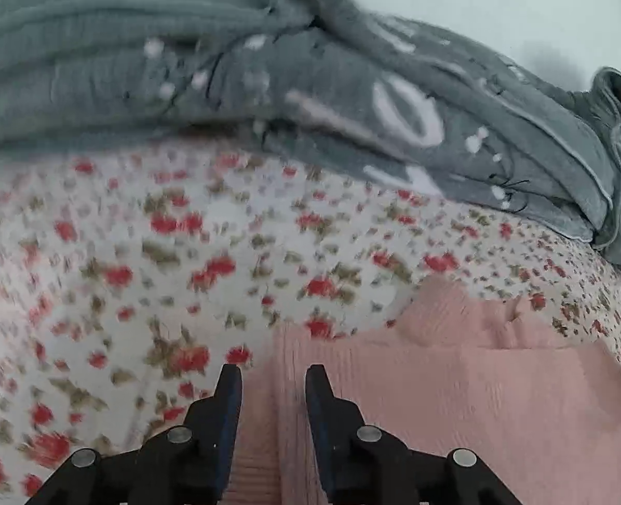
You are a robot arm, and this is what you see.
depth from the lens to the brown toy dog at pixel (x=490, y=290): Not in the image.
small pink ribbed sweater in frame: 1.
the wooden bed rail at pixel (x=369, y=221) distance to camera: No wooden bed rail visible.
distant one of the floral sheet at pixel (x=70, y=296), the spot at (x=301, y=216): The spot at (x=301, y=216).
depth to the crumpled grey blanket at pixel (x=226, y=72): 26 centimetres.
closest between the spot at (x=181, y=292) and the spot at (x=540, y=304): The spot at (x=181, y=292).
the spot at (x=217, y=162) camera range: 31 centimetres.
